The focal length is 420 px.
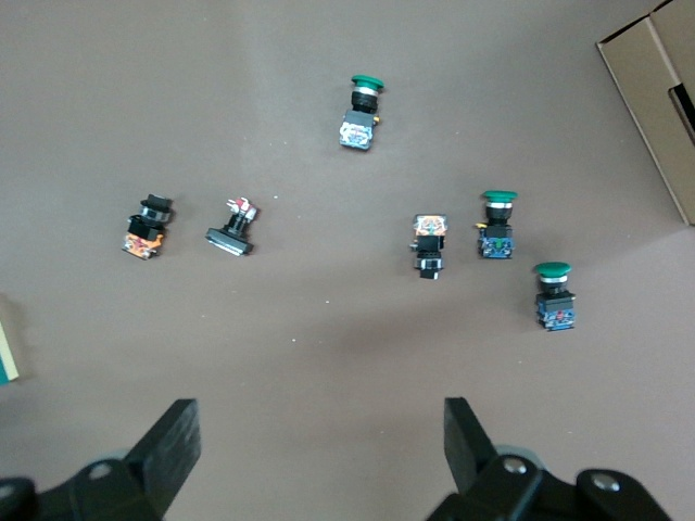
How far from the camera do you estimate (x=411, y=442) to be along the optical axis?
0.555m

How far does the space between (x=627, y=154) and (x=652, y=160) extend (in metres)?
0.029

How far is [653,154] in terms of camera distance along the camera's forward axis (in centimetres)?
47.7

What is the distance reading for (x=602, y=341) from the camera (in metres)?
0.519

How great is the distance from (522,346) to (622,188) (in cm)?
22.2

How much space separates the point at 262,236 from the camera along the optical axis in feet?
1.713

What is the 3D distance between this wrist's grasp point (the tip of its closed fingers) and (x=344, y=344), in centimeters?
37.8

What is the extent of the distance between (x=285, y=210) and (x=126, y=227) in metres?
0.205

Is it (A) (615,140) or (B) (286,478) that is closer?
(A) (615,140)

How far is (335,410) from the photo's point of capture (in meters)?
0.554

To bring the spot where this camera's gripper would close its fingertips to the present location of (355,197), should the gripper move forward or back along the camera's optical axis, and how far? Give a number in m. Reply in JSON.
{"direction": "forward", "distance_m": 0.344}

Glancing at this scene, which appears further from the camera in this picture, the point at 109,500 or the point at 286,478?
the point at 286,478

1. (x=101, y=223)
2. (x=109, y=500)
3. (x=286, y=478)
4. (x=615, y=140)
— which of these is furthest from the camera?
(x=286, y=478)

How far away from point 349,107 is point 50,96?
1.202 ft

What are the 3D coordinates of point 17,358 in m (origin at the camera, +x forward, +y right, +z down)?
(0.567, -0.452, 0.132)

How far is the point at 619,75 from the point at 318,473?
611 mm

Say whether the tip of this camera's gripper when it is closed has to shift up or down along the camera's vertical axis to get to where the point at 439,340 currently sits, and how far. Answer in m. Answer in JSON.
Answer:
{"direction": "down", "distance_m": 0.039}

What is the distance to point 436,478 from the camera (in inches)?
22.11

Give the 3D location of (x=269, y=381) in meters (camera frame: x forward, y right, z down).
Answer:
(0.552, -0.106, 0.157)

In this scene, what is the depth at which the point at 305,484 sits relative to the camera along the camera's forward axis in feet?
1.882

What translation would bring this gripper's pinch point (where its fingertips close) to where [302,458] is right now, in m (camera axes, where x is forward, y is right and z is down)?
(0.404, -0.054, 0.207)

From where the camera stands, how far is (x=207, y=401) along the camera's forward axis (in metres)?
0.561

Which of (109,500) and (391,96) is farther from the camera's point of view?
(391,96)

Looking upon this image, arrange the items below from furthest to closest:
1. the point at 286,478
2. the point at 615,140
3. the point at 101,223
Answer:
1. the point at 286,478
2. the point at 101,223
3. the point at 615,140

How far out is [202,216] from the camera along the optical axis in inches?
20.55

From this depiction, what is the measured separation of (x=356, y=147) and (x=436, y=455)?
41.0 cm

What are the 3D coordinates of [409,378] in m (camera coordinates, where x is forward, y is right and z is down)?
(0.541, 0.077, 0.150)
